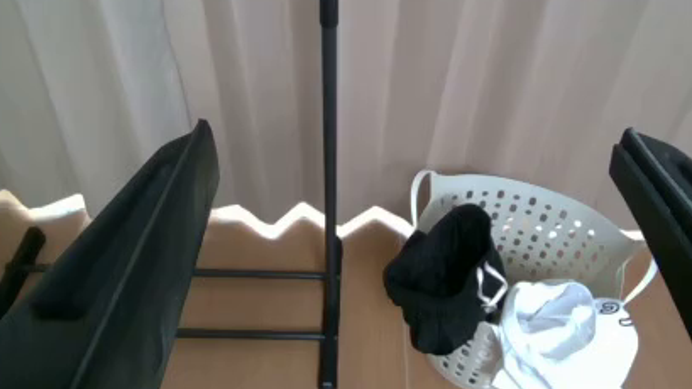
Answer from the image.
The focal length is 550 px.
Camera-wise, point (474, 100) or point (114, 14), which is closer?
point (114, 14)

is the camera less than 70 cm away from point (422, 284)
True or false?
false

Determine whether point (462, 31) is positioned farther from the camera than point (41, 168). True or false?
false

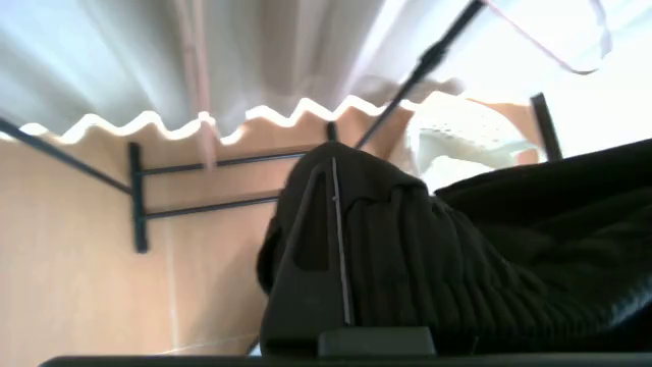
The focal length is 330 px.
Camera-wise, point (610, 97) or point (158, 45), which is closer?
point (158, 45)

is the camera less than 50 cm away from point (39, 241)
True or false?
false

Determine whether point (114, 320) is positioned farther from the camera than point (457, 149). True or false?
false

